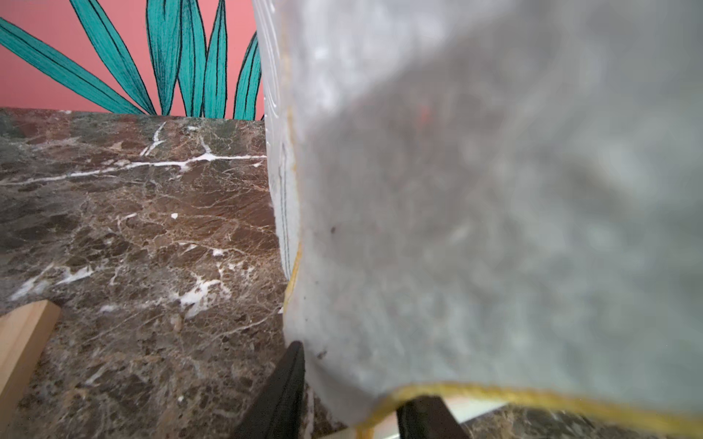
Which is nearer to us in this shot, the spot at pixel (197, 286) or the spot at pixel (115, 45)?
The spot at pixel (197, 286)

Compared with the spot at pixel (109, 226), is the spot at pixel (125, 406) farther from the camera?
No

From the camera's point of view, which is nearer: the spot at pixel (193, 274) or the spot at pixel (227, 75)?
The spot at pixel (193, 274)

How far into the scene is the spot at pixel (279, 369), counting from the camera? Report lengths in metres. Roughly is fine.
About 0.08 metres

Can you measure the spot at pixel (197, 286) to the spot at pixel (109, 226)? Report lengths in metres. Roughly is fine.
About 0.11 metres

